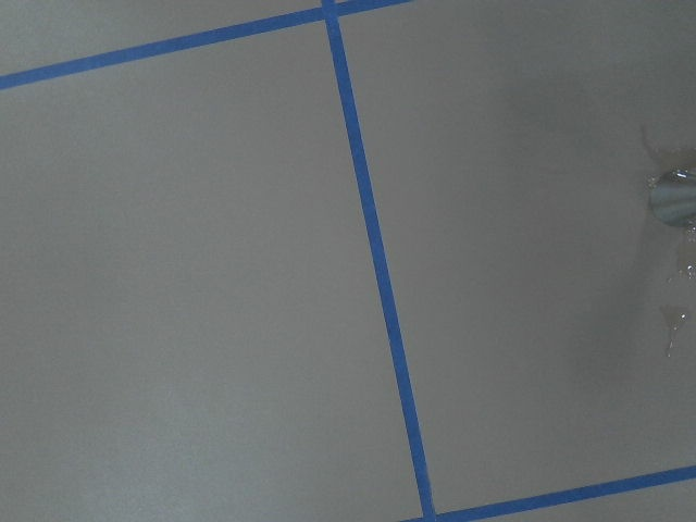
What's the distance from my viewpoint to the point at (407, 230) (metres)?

0.388 meters

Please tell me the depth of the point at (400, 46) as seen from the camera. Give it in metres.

0.382 meters

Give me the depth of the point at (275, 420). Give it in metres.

0.395 meters

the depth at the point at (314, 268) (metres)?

0.390 meters

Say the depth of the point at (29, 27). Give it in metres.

0.386 meters

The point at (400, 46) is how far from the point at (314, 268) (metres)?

0.180 meters

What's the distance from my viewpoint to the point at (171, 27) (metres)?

0.384 meters

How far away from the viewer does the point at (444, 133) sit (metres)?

0.384 meters

